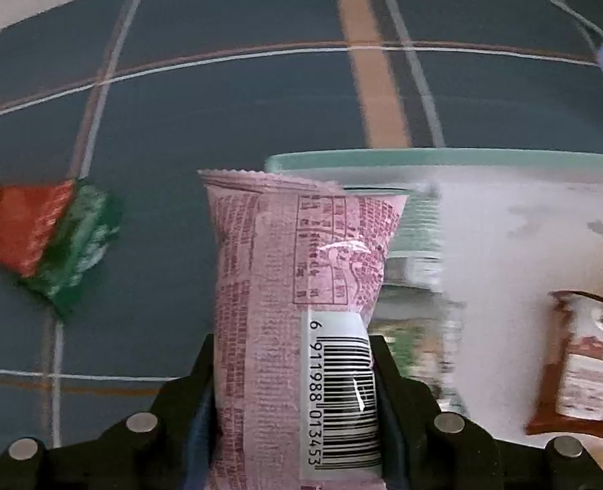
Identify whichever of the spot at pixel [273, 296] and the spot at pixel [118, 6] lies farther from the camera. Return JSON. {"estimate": "spot at pixel [118, 6]"}
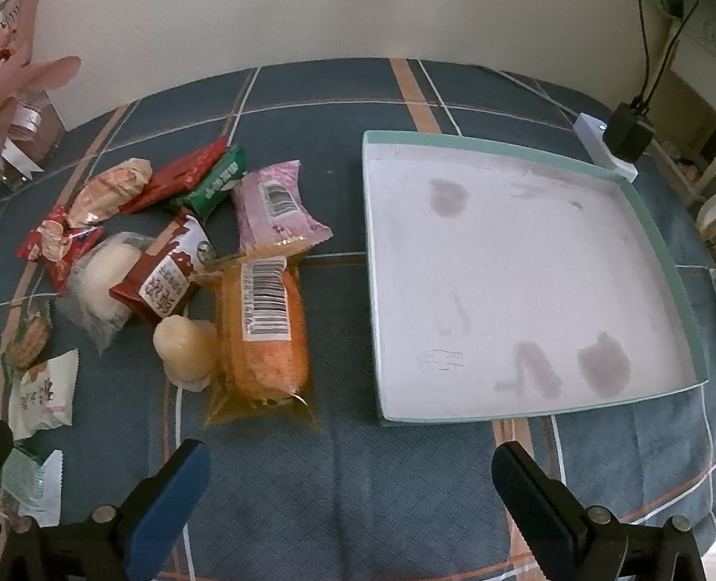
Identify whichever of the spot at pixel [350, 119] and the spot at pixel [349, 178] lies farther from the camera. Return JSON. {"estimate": "spot at pixel [350, 119]"}
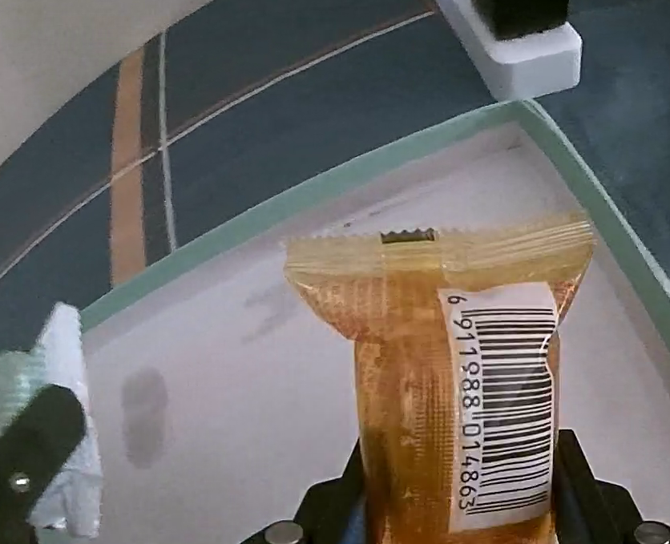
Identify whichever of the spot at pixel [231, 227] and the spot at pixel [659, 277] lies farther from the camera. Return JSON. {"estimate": "spot at pixel [231, 227]"}
